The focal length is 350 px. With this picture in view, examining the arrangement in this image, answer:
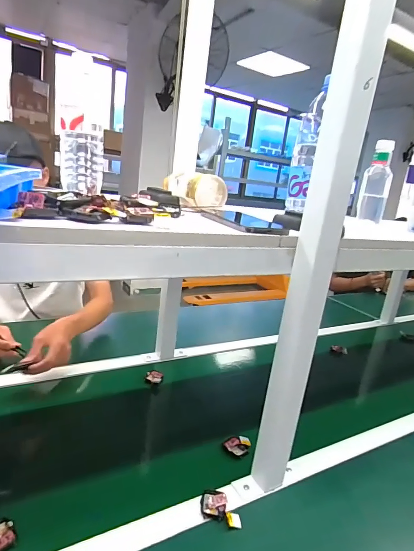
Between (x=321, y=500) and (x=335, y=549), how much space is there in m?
0.068

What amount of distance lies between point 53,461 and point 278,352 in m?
0.982

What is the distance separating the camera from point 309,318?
0.491 metres

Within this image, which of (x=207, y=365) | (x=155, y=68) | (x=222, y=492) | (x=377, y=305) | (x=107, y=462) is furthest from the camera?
(x=155, y=68)

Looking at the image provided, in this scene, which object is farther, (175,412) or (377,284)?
(377,284)

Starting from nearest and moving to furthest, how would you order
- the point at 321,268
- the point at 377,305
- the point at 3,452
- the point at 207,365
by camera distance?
the point at 321,268
the point at 207,365
the point at 3,452
the point at 377,305

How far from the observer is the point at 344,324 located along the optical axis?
1527 mm

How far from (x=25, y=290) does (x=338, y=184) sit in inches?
36.37

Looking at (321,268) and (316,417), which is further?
(316,417)

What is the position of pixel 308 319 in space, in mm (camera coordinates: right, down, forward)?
(141, 61, 491)

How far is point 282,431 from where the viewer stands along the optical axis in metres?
0.539

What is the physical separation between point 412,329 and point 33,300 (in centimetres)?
123.9

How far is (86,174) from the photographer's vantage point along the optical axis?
593 millimetres

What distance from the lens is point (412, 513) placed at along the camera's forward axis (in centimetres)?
56.5

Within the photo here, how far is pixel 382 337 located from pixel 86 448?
44.44 inches

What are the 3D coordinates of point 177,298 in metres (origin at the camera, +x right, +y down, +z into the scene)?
(-0.072, 0.056, 0.872)

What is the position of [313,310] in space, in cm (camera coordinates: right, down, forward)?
(14.8, 4.9, 49.0)

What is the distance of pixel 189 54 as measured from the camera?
0.745 meters

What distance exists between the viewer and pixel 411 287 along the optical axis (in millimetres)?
1804

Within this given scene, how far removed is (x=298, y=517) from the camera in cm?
49.7

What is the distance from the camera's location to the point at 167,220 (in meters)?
0.415

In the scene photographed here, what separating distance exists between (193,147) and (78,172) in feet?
0.981
